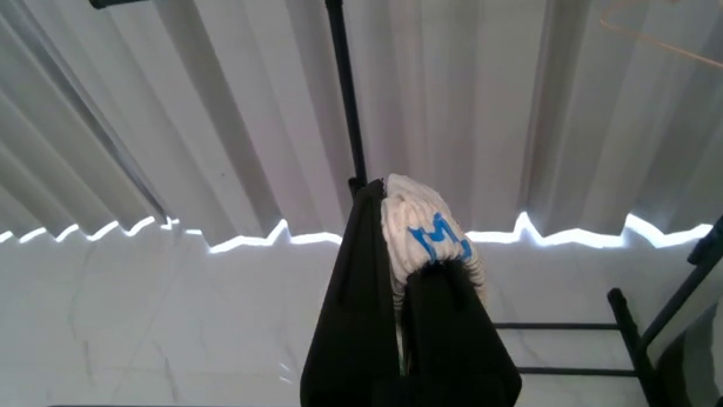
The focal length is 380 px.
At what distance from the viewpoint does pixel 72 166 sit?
152.2cm

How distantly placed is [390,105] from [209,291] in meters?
0.99

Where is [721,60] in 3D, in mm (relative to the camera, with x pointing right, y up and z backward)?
(898, 358, -963)

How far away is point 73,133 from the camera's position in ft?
4.60

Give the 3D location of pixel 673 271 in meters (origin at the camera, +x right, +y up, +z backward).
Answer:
(1.039, -0.225, -1.279)

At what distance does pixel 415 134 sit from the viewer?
3.990 feet

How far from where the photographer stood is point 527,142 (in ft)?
3.89

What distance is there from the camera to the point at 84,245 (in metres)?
1.75

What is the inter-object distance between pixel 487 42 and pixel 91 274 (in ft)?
5.87

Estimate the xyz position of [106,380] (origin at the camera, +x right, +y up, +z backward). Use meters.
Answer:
(-0.883, -0.613, -1.285)

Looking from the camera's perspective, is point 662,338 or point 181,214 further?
point 181,214

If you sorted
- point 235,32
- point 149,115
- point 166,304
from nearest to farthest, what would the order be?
1. point 235,32
2. point 149,115
3. point 166,304

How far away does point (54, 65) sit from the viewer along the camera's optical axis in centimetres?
120.6

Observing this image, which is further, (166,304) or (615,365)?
(166,304)

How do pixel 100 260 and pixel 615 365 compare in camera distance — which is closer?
pixel 615 365

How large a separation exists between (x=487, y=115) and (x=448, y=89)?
14.7cm

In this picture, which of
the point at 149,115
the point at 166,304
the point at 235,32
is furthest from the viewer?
the point at 166,304

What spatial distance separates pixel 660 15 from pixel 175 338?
1.73 metres

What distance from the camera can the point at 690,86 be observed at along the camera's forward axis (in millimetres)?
1008

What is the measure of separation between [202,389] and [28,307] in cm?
95.1

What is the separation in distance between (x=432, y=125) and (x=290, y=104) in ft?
1.43

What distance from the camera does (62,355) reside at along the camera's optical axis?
137.6 cm

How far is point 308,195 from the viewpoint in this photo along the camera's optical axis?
4.735ft
